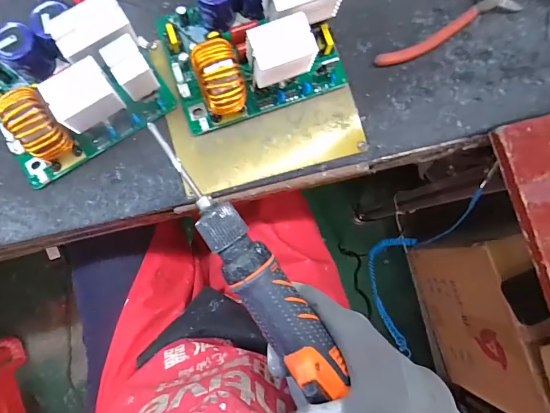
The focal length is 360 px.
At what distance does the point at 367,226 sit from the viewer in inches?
44.39

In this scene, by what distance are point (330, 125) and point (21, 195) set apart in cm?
28.8

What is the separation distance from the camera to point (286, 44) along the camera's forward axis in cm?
26.3

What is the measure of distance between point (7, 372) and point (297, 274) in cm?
95.9

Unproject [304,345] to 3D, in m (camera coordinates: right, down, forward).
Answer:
(0.020, 0.096, 0.253)

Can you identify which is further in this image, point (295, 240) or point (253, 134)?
point (295, 240)

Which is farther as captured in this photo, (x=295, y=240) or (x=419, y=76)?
(x=295, y=240)

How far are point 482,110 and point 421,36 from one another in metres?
0.089

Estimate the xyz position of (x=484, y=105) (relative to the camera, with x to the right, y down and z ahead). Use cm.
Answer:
(18.9, -9.3, 34.5)

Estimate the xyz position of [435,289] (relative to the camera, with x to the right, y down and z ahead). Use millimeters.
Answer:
(379, 198, 905)

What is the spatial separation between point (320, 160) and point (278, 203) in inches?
5.24

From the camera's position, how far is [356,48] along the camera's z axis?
1.132 feet

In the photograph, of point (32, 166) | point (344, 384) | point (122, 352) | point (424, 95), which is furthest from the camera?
point (122, 352)

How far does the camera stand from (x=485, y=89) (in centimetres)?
34.7

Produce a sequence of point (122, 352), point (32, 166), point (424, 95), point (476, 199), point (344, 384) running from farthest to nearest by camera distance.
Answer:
point (476, 199) > point (122, 352) > point (424, 95) > point (32, 166) > point (344, 384)

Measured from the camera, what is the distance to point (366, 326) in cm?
27.1

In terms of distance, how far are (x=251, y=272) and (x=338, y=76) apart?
0.198 m

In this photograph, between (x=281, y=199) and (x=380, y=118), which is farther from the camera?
(x=281, y=199)

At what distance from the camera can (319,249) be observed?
0.474 metres

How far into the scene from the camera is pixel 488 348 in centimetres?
76.4

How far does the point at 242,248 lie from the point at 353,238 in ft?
3.051

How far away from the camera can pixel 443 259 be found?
83.5cm

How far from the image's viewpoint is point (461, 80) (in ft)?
1.139
